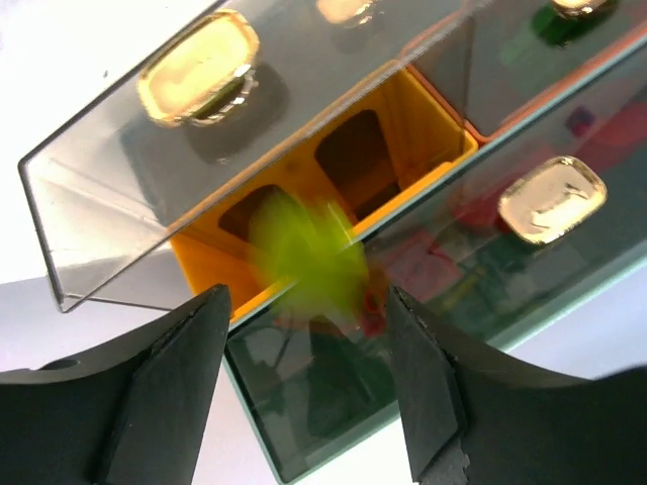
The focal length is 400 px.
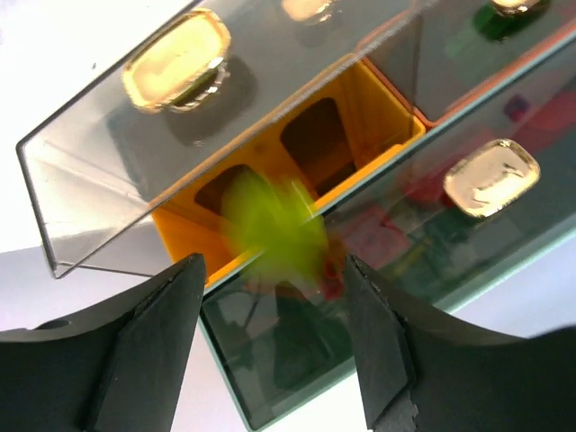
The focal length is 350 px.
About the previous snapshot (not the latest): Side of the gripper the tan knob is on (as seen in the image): left
